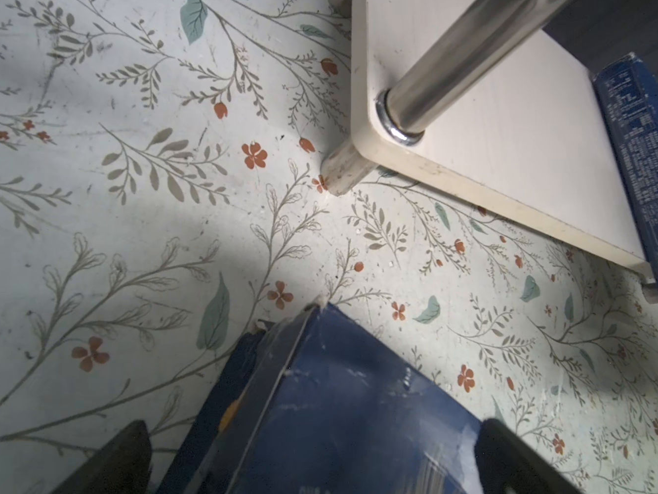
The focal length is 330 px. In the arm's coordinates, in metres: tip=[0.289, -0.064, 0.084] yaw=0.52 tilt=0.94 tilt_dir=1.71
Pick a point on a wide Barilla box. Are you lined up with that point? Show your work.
Wide Barilla box: at (631, 88)
Going straight down, the gripper lands at: (307, 440)
Offset right in the image: about 0.320 m
Offset up in the image: about 0.253 m
Image right, in the arm's axes = (cos(yaw), sin(yaw)) = (cos(0.52), sin(0.52)) = (0.868, 0.497)
Image up, in the arm's axes = (-sin(yaw), cos(yaw)) = (-0.497, 0.868)
Move = offset right * image right + offset up * image up = 0.320 * (0.868, 0.497) + 0.253 * (-0.497, 0.868) = (0.152, 0.379) m
New position = tip + move = (0.289, -0.064) + (0.152, 0.379) = (0.441, 0.315) m
Distance to move = sqrt(0.152^2 + 0.379^2) = 0.408 m
Lined up (within 0.02 m)? 0.408 >= 0.02, so no
